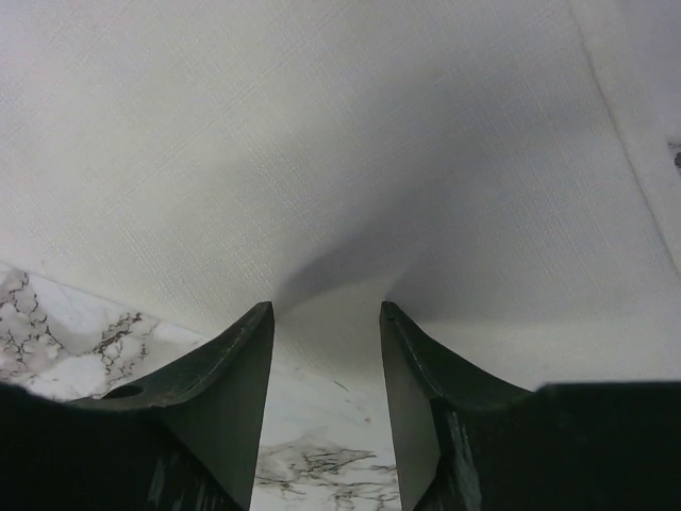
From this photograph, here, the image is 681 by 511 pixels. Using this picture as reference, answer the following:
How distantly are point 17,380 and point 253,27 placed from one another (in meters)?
0.254

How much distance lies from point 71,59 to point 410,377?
13.8cm

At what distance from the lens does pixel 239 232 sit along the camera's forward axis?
0.486 feet

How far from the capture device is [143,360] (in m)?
0.203

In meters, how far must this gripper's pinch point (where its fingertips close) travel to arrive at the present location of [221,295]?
0.046

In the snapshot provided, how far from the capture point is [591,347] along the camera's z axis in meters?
0.140

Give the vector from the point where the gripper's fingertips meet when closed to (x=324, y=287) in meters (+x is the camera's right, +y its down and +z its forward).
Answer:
(-0.001, -0.009, 0.003)

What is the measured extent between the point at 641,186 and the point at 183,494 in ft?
0.424

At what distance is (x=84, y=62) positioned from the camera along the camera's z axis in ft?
0.422

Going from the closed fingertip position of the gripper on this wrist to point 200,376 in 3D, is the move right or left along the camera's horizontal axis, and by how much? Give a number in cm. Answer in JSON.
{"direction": "left", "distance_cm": 2.3}

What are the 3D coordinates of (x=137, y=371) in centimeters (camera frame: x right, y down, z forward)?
(-10.3, 5.7, 20.8)

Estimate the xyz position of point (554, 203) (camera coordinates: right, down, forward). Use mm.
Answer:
(61, -15, 119)

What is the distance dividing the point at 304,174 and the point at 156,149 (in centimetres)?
5.2

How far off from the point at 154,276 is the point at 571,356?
0.527 feet

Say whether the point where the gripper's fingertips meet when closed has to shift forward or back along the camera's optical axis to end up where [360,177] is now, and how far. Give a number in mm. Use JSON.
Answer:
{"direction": "back", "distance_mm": 22}

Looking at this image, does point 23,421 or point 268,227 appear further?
point 268,227

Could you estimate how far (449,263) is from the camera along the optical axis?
0.446 feet

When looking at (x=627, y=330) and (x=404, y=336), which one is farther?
(x=627, y=330)

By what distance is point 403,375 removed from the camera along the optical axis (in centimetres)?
9.6

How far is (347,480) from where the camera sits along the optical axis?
215 millimetres

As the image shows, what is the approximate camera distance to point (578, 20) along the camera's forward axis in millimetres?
96

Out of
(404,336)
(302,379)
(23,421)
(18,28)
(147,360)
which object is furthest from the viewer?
(147,360)

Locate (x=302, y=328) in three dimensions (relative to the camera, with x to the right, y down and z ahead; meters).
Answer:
(-0.016, 0.028, 0.165)

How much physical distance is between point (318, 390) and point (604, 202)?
0.130 metres

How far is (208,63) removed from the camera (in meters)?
0.120

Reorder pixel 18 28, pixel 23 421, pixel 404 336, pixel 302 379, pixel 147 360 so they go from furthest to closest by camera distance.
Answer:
pixel 147 360 > pixel 302 379 > pixel 18 28 > pixel 404 336 > pixel 23 421

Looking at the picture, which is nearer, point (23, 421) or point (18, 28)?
point (23, 421)
